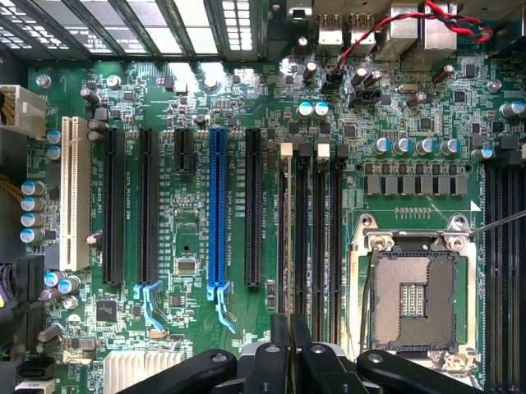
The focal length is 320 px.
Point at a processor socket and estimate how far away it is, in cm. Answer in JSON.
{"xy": [416, 300], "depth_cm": 19.2}
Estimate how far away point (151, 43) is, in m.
0.176
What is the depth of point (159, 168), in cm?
19.4
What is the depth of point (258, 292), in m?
0.193
